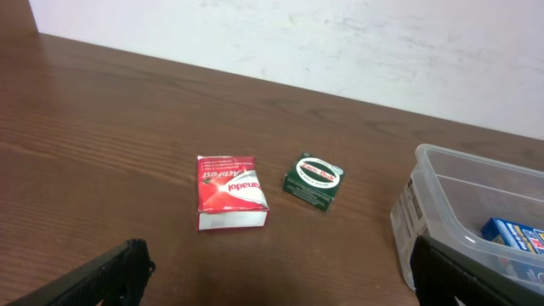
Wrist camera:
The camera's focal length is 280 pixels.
1. Point column 133, row 136 or point column 449, row 39: which one is farther away from the camera?
point column 449, row 39
2. whats closer to the camera point column 302, row 85 or point column 150, row 156
point column 150, row 156
3. Need the camera-distance difference: point column 523, row 130 minus point column 457, row 13. Report lengths in inches. Leave out the unit.
4.8
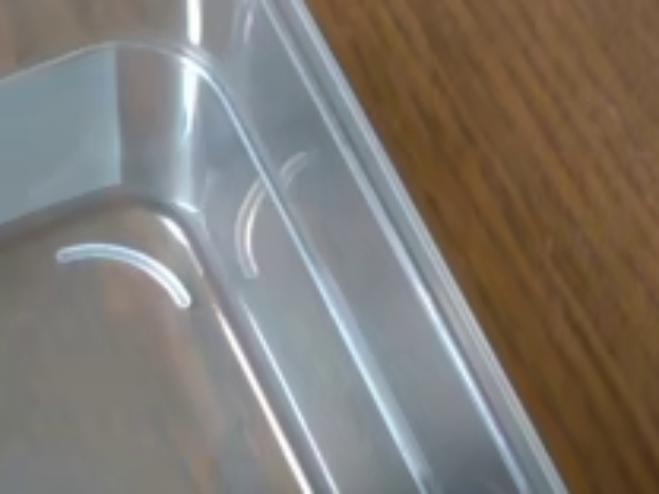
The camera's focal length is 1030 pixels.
4. Point column 356, row 213 or point column 150, row 400: which one is farther away from the camera?
point column 150, row 400
5. whats closer to the camera point column 312, row 435 or point column 445, row 324
point column 445, row 324
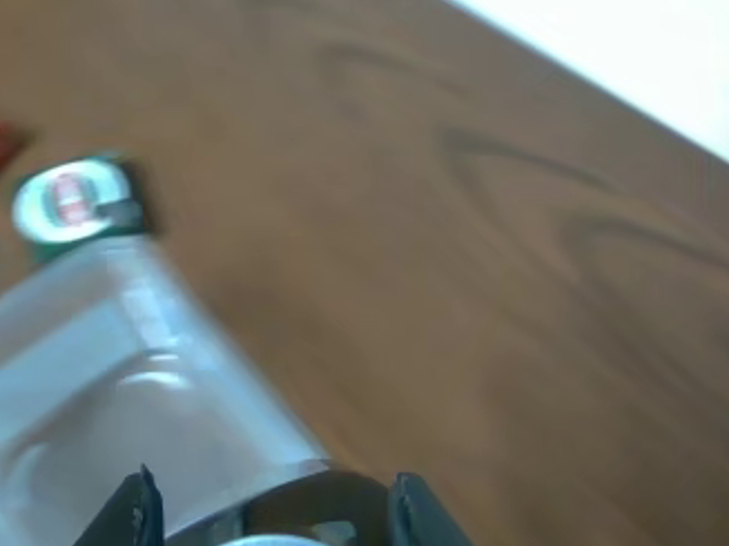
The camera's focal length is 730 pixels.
6. Point column 121, row 150 or point column 117, row 455: which one is farther away from the camera?
point column 121, row 150
7. whats closer to the camera point column 578, row 424 or point column 141, row 498
point column 141, row 498
